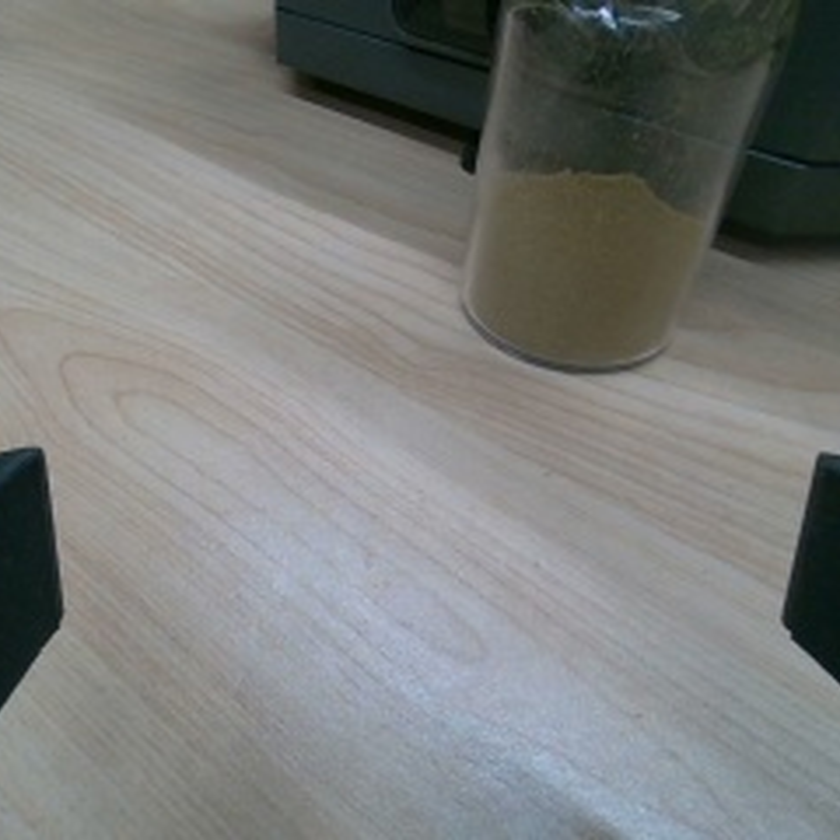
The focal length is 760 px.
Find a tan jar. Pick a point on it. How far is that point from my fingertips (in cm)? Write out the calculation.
Where the fingertips would meet: at (413, 464), depth ≈ 11.2 cm
Tan jar: at (610, 211), depth ≈ 14.0 cm
Ahead = object depth - fingertip depth = 14.0 - 11.2 = 2.8 cm
Right of the fingertips ≈ 3.9 cm
Down from the fingertips ≈ -4.5 cm
Distance = √(ahead² + right² + down²) = √(2.8² + 3.9² + (-4.5)²) = 6.6 cm
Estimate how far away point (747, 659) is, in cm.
11.5
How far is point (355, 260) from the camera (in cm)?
19.3
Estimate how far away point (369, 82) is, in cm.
24.0
